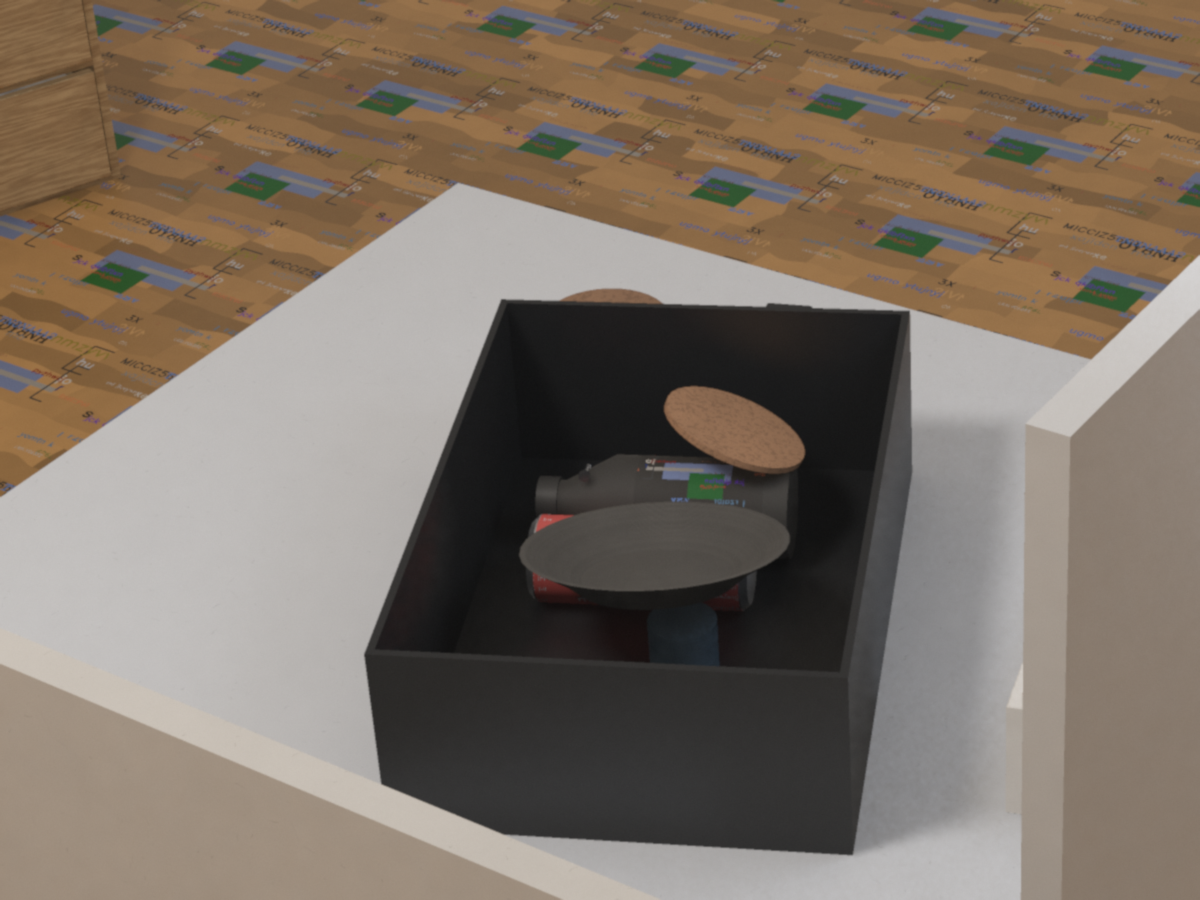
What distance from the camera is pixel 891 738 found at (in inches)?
69.64

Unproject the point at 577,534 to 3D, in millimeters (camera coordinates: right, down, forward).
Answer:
(-13, 50, 1848)

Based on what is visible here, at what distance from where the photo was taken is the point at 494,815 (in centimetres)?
171.3

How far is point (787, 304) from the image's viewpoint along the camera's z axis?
2128 millimetres

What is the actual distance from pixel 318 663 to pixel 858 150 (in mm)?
1986

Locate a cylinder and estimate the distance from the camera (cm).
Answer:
[684,635], 180.4 cm

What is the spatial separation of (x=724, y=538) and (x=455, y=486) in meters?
0.163

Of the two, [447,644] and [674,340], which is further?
[674,340]

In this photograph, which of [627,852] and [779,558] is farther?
[779,558]

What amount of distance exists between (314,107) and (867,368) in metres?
2.074

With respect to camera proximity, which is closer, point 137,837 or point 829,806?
point 137,837

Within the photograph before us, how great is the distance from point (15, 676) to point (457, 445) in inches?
19.78

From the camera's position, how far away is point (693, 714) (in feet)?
5.416

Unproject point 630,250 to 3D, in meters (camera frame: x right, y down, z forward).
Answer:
(0.022, -0.146, 2.270)

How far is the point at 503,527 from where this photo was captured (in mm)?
1970

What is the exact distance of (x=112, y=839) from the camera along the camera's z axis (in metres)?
1.409

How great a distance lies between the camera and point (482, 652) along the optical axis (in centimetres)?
185.9

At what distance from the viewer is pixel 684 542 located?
6.067 feet
